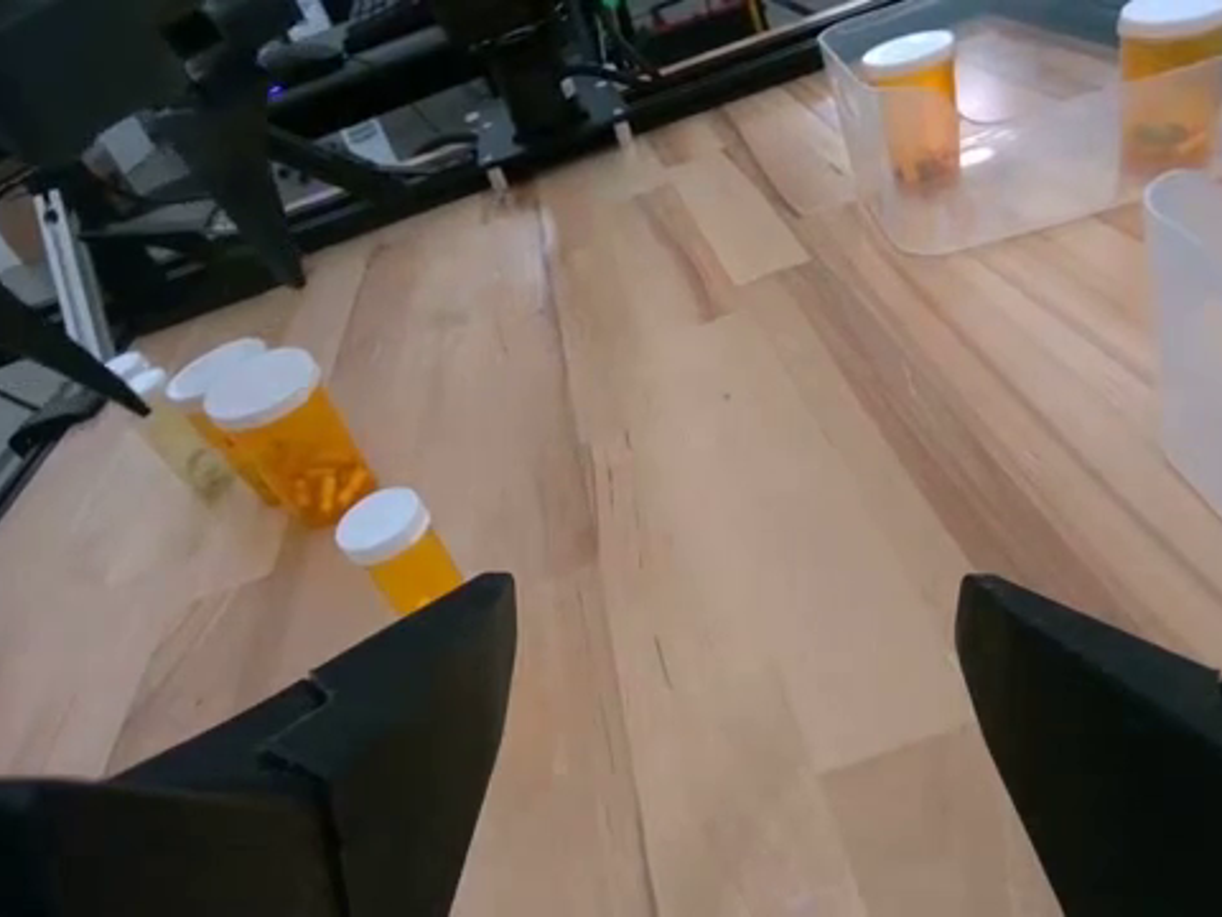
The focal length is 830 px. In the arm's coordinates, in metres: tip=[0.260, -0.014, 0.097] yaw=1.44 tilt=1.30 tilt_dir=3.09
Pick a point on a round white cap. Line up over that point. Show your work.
Round white cap: at (383, 526)
Spot straight below the gripper: below the image
Gap right in the image ≈ -0.112 m
Gap up in the image ≈ 0.105 m
Image right, in the arm's axes = (cos(yaw), sin(yaw)) = (cos(1.44), sin(1.44)) = (0.130, 0.991)
Image up, in the arm's axes = (-sin(yaw), cos(yaw)) = (-0.991, 0.130)
Move = gap right * image right + gap up * image up = -0.112 * (0.130, 0.991) + 0.105 * (-0.991, 0.130) = (-0.119, -0.097) m
Goal = tip + move = (0.260, -0.014) + (-0.119, -0.097) = (0.141, -0.111) m
Distance to move = sqrt((-0.119)^2 + (-0.097)^2) = 0.154 m
Lined up before moving (within 0.02 m)? 0.154 >= 0.02, so no
